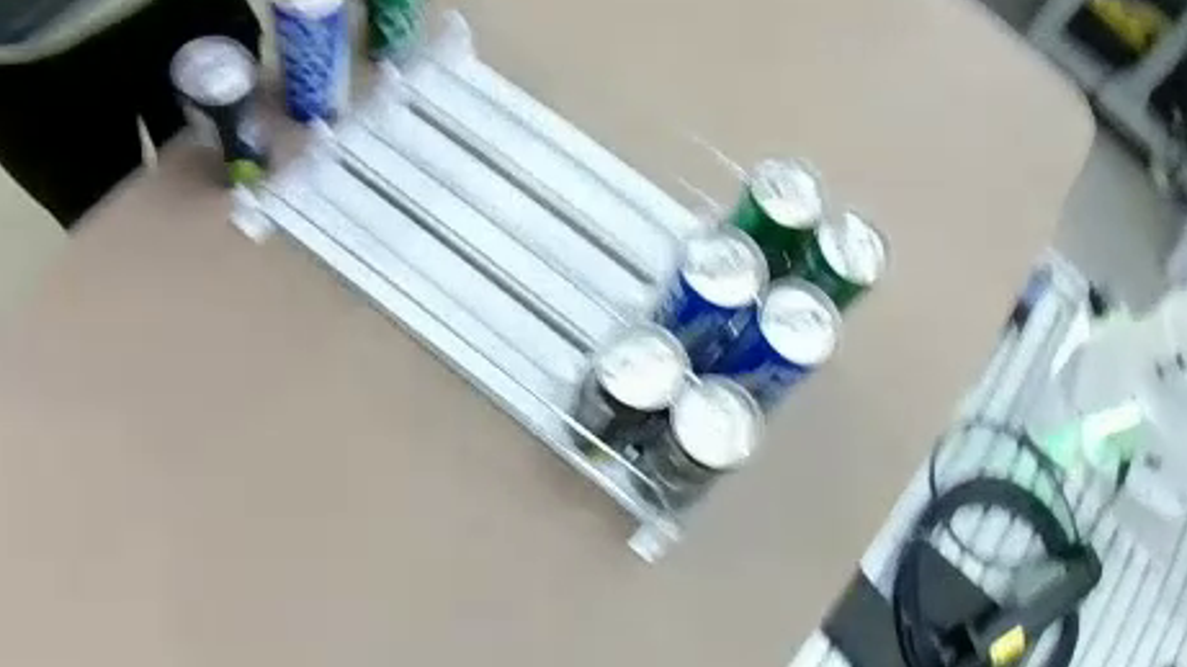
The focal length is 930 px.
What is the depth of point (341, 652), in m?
0.573
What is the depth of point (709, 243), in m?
0.520
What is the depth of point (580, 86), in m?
0.715
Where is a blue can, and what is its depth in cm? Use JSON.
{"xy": [786, 343], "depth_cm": 50.4}
